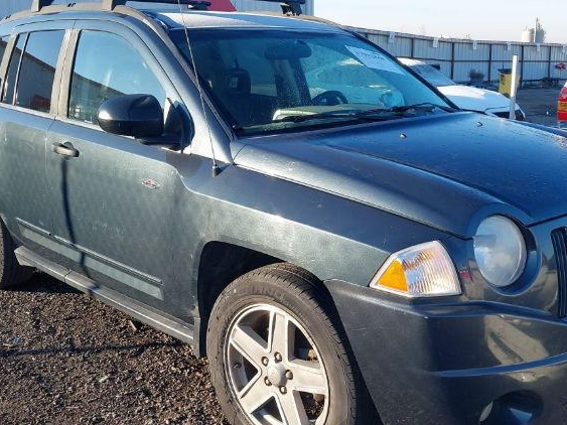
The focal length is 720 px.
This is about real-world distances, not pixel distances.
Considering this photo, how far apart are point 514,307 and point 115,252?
2011 mm

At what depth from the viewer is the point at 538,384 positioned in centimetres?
240

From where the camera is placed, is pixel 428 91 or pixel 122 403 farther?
pixel 428 91

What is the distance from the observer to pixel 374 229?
249 cm

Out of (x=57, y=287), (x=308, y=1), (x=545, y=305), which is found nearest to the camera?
(x=545, y=305)

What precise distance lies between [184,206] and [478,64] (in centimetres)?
2751

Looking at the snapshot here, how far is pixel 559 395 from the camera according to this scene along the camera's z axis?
2.43 m

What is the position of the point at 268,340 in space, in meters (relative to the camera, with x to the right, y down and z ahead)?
(-0.06, 0.51, 2.88)

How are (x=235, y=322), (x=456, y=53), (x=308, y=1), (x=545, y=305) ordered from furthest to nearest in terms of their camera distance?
(x=456, y=53) > (x=308, y=1) > (x=235, y=322) > (x=545, y=305)

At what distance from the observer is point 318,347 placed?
2.64m

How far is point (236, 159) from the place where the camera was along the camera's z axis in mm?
3007

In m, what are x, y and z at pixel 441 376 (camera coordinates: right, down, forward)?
(0.53, 0.54, 2.37)

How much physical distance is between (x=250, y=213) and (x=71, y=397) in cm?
147

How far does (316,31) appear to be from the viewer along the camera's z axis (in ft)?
13.5

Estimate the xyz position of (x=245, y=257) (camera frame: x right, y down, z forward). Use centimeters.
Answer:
(-16, 19, 310)

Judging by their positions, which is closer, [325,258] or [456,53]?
[325,258]

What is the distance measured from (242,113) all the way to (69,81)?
1245 mm

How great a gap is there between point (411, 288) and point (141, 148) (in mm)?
1591

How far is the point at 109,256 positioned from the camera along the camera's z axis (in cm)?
366

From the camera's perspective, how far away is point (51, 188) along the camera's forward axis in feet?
13.2

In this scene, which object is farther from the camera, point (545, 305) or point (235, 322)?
point (235, 322)

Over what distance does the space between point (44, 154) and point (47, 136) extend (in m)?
0.10

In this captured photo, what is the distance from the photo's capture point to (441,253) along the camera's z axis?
2.37m
